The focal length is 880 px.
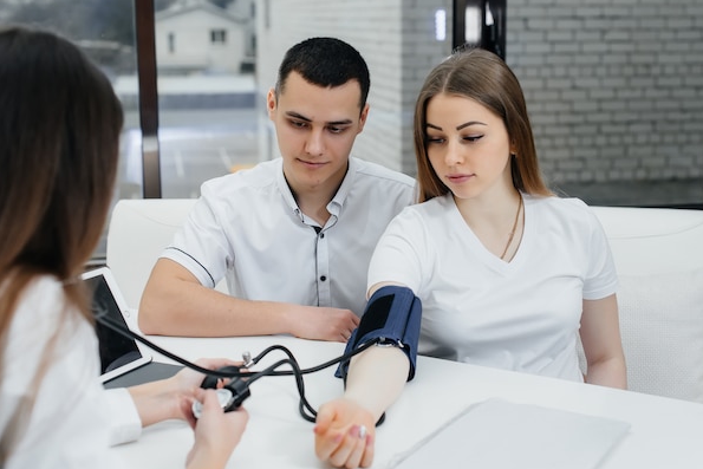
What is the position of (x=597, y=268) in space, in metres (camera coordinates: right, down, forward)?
(0.48, 0.07, 1.71)

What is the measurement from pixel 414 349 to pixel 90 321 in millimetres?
614

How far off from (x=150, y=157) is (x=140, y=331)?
151cm

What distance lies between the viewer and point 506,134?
5.45 feet

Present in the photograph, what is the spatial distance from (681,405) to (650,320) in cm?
71

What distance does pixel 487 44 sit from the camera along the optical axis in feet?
11.6

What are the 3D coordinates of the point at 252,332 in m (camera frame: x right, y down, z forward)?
(-0.19, 0.19, 1.71)

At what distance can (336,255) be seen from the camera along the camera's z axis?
2.03 metres

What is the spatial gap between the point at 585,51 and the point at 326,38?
2.84 meters

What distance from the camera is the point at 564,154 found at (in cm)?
477

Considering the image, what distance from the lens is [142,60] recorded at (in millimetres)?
3141

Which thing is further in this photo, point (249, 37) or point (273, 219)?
point (249, 37)

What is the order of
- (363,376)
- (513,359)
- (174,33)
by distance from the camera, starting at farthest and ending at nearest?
1. (174,33)
2. (513,359)
3. (363,376)

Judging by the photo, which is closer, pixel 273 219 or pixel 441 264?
pixel 441 264

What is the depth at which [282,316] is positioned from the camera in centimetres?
171

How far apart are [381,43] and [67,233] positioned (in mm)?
3853

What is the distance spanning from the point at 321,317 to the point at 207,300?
239mm

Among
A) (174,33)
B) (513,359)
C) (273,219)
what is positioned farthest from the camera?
(174,33)

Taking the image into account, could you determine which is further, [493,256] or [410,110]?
[410,110]

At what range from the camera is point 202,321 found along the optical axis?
172cm

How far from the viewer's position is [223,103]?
4.31 meters

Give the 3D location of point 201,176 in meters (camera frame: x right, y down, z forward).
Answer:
(-0.72, -0.28, 4.21)

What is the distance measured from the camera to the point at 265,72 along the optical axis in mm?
4292
